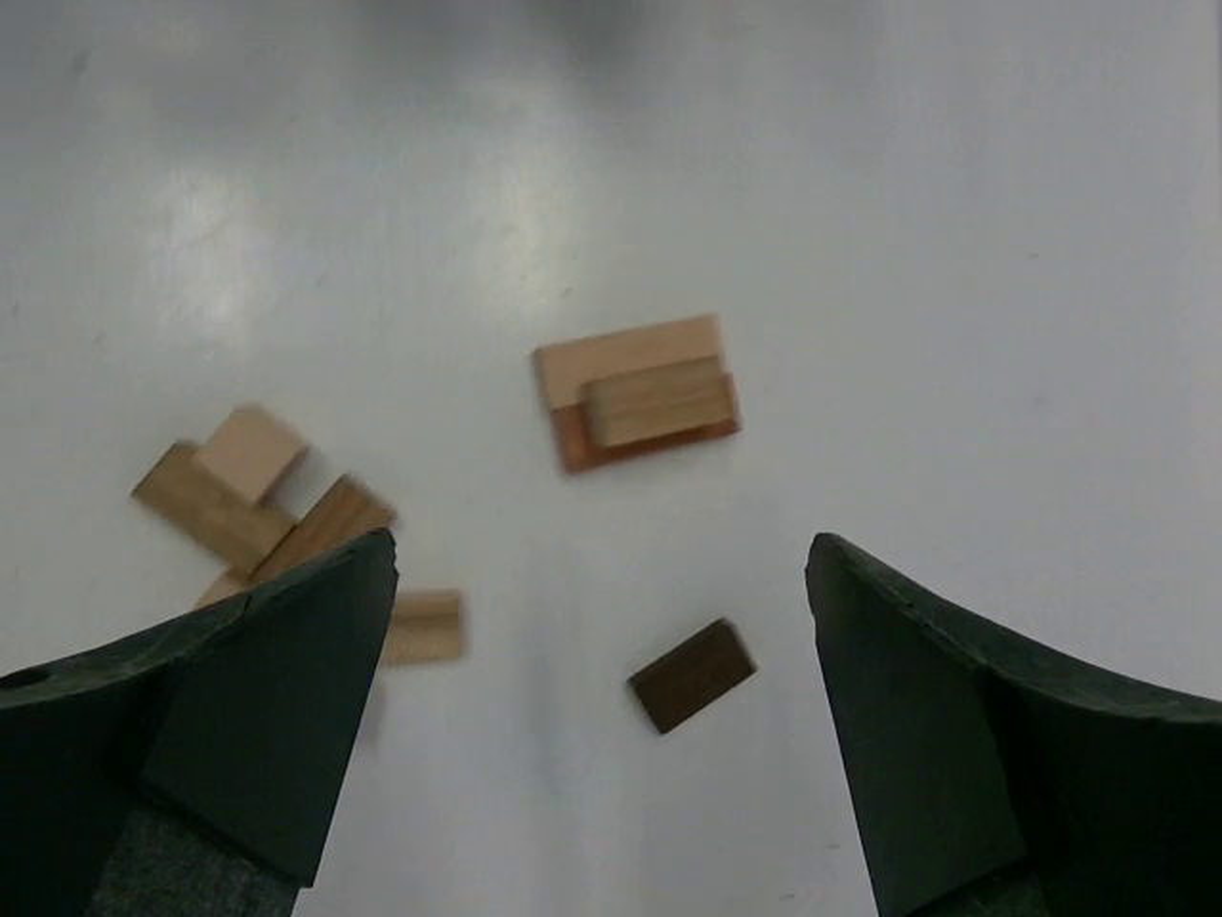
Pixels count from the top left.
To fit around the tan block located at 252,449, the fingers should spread 3.3 centimeters.
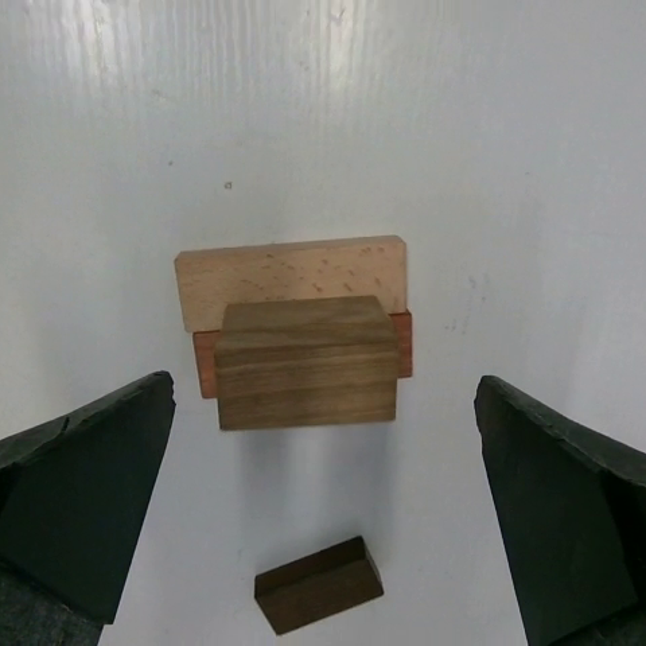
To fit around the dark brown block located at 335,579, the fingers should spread 3.2 centimeters.
